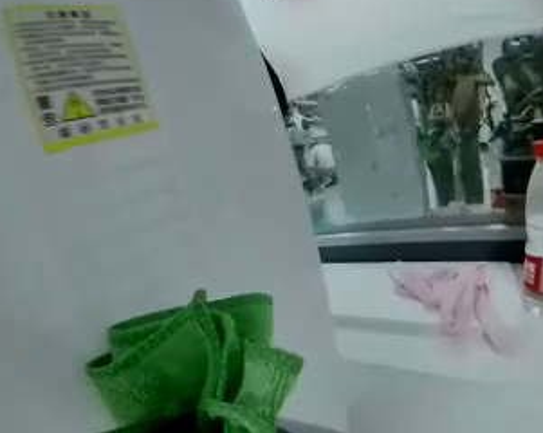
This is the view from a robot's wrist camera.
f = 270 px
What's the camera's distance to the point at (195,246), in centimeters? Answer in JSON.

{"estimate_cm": 13.5}

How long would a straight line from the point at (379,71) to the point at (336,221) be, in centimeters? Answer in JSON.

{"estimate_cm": 39.0}

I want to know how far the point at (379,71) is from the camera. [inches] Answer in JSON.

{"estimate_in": 22.9}

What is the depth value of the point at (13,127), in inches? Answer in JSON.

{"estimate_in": 2.8}

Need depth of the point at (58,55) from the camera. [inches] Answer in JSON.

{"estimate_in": 3.4}

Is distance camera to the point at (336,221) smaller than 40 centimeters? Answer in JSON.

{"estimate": false}

